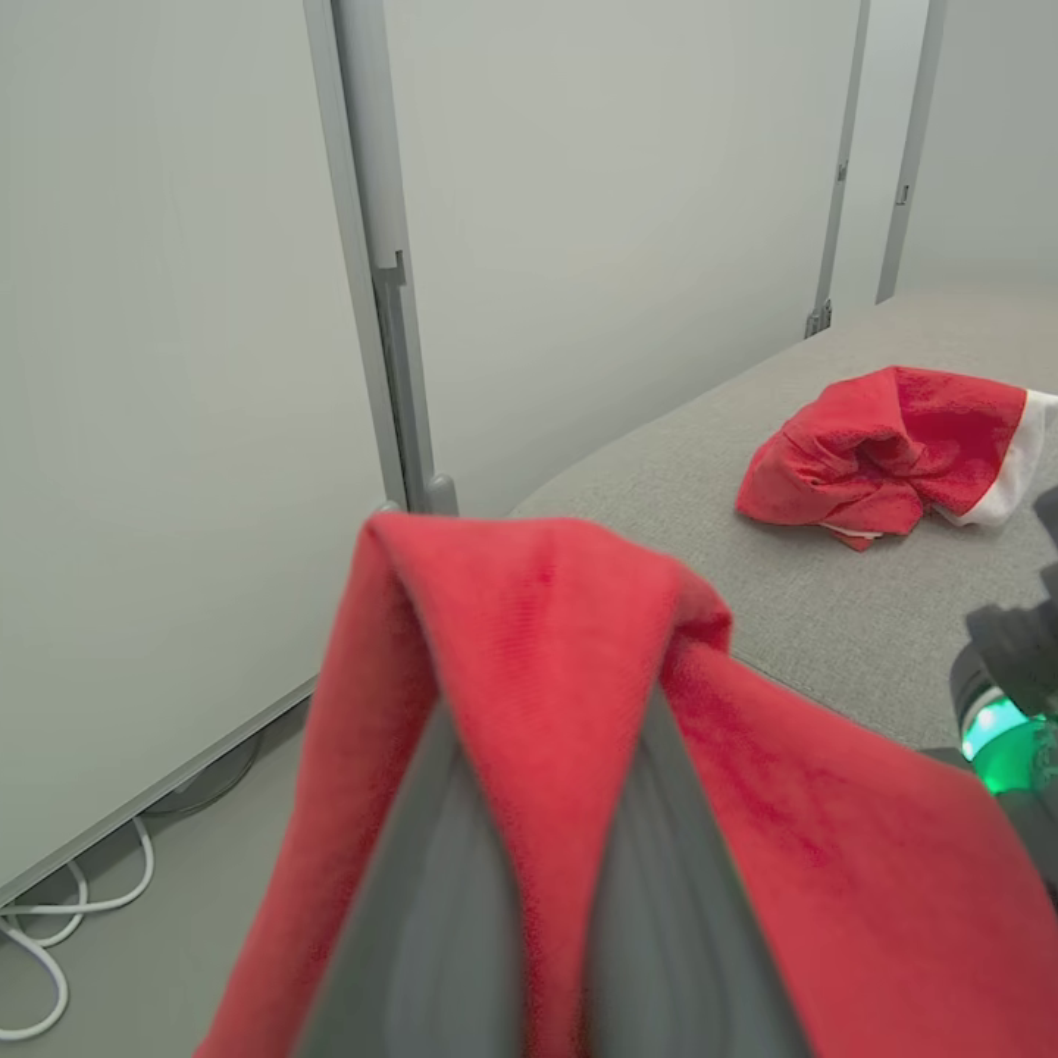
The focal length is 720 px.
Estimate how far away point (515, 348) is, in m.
0.879
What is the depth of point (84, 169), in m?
0.490
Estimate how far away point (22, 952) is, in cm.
61.5
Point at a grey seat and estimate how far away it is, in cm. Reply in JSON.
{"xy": [851, 614], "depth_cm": 43.4}
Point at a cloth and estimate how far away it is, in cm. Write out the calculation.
Location: (910, 438)
Edge pixels: (880, 534), (919, 369)
Size in the image = √((919 - 880)² + (534 - 369)²) = 170 px
Actual size ≈ 11.5 cm
Depth = focal length · actual size / size in the image = 720 · 11.5 / 170 = 48.7 cm
